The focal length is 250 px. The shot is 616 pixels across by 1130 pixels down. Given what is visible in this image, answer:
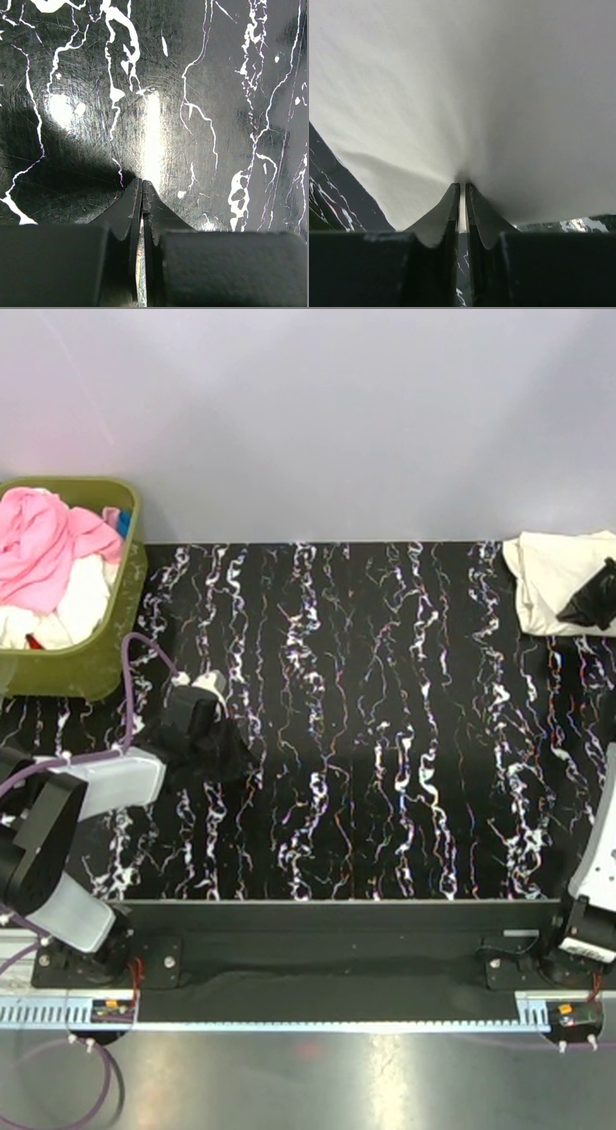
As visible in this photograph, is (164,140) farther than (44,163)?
Yes

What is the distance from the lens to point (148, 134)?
14.8 cm

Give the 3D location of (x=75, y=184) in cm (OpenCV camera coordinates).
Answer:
(-4.2, 1.7, 13.2)

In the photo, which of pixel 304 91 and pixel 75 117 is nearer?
pixel 75 117

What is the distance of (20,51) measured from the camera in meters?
0.10

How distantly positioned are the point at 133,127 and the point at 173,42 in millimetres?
54

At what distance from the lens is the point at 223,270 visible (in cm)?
3.8

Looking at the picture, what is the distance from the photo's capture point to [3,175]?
113 mm

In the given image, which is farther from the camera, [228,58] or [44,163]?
[228,58]

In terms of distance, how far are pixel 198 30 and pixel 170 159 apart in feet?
0.26

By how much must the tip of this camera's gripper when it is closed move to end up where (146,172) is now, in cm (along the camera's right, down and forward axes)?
(0.3, -0.9, 0.5)

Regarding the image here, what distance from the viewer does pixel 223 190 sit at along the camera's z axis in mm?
197

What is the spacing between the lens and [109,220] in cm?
8.6

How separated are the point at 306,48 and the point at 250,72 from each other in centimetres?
6.7

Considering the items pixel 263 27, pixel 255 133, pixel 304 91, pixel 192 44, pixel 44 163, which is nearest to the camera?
pixel 44 163

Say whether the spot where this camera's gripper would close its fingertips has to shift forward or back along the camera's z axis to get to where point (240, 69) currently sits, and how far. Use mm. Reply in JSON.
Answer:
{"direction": "forward", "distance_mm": 26}

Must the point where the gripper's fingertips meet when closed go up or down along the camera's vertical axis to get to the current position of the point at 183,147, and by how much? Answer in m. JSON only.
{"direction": "up", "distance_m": 0.025}

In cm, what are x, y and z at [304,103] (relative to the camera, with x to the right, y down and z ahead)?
(13.5, -4.5, 22.6)

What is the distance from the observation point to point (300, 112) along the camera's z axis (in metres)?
0.23

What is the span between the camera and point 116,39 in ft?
0.41

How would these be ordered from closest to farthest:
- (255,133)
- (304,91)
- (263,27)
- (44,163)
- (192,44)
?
(44,163)
(192,44)
(263,27)
(255,133)
(304,91)

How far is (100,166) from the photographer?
0.450 feet

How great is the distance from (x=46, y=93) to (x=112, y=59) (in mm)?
37

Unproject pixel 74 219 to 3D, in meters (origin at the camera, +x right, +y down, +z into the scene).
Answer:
(-0.044, 0.037, 0.137)

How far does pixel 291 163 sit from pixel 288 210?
0.05 meters

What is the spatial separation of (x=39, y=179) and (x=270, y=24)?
0.18m

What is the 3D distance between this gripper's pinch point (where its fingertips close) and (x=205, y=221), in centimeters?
7.2
